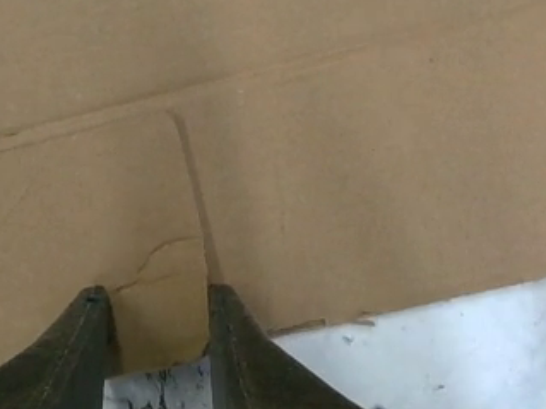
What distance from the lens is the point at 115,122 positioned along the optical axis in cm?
14.8

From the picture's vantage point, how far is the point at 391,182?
0.156 meters

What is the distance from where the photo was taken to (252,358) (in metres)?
0.099

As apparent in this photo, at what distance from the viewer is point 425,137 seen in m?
0.156

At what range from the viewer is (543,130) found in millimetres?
158

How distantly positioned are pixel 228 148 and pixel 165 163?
1.5 cm

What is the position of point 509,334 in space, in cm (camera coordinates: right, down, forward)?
(5.4, 3.0, 16.1)

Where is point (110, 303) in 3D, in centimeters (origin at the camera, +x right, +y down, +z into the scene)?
(-3.7, 2.3, 15.0)

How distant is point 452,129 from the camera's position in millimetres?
156

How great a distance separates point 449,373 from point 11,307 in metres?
0.103

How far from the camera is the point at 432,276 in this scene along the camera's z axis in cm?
15.8

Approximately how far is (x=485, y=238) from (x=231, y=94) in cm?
6.6

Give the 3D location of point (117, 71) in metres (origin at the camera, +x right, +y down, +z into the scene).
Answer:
(-0.035, -0.030, 0.148)

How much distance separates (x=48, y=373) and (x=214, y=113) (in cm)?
7.7

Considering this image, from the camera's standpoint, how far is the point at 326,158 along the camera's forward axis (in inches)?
6.04

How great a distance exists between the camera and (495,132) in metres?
0.157

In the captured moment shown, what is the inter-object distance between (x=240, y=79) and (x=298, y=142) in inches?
0.76
